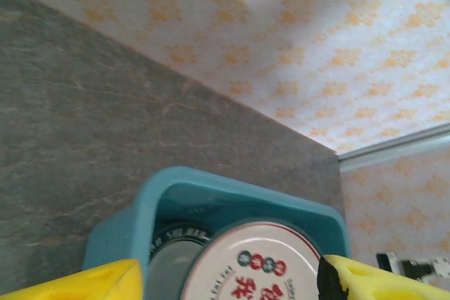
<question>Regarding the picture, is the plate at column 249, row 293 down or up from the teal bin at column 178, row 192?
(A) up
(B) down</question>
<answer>(B) down</answer>
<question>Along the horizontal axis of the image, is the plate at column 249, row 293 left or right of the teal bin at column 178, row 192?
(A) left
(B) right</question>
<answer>(B) right</answer>
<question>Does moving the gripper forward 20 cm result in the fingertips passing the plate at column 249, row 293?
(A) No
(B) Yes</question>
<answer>(B) Yes</answer>
